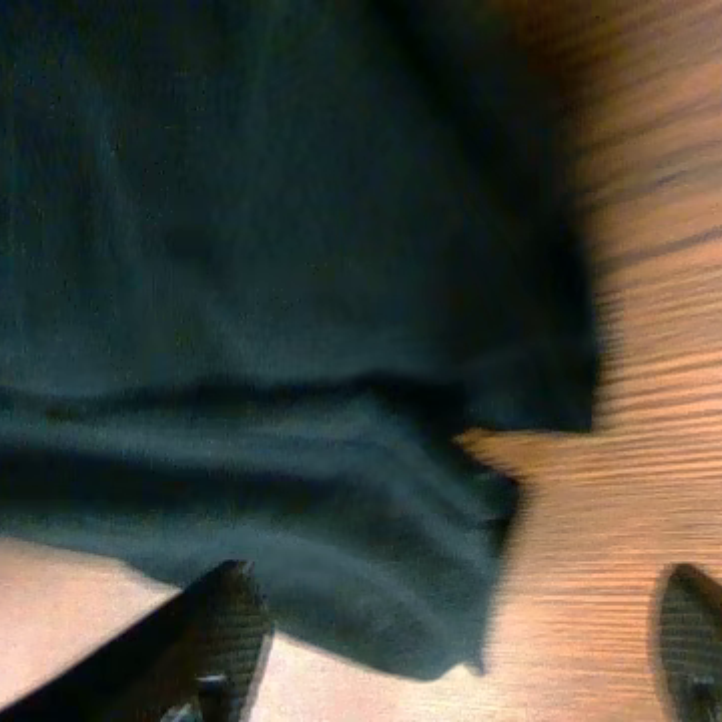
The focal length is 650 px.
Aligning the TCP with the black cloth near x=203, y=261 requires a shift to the left.
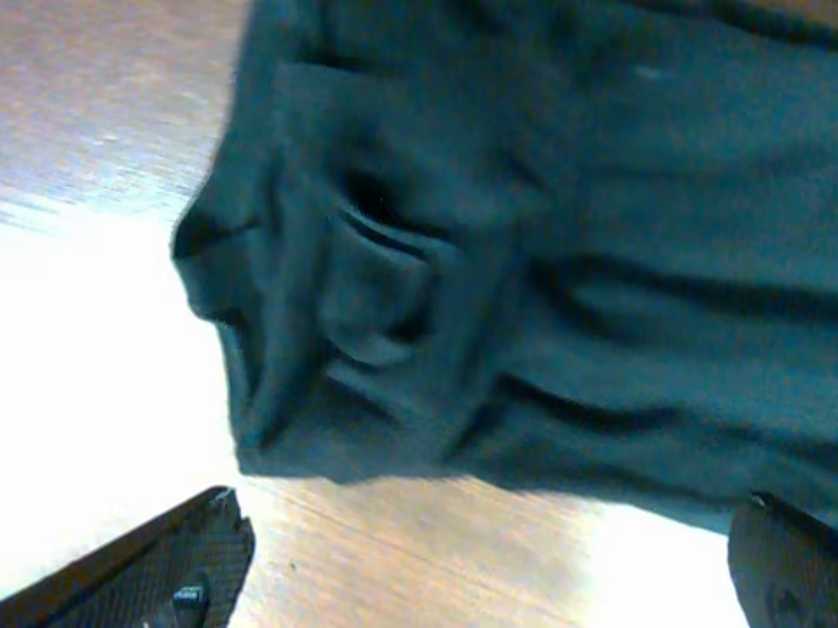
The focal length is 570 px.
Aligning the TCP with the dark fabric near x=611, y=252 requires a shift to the right.
